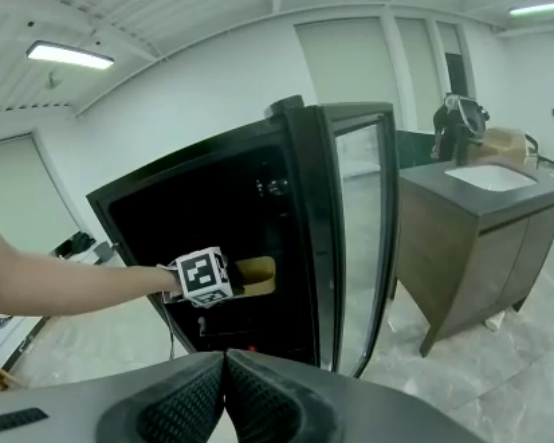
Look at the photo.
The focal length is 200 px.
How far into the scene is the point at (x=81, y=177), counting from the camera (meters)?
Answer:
2.673
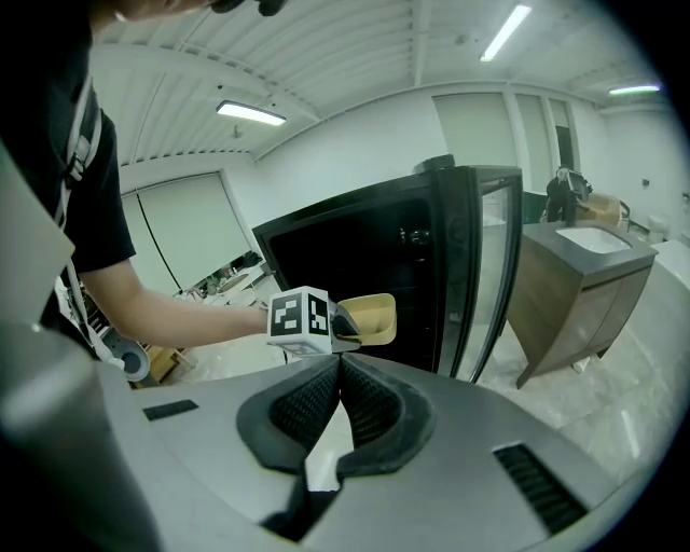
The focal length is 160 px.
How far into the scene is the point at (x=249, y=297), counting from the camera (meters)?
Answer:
2.515
